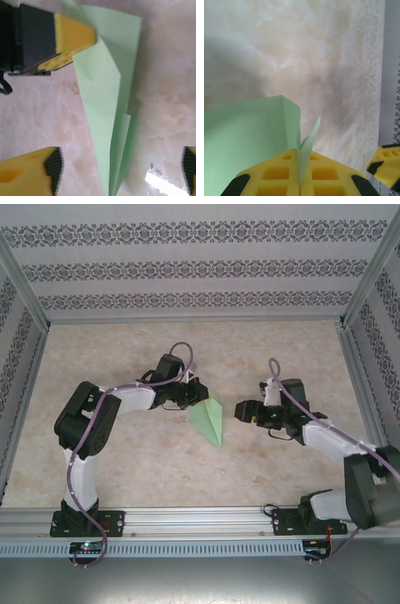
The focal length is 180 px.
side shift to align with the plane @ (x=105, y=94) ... left by 0.015 meters
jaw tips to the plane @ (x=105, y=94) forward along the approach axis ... 0.080 meters
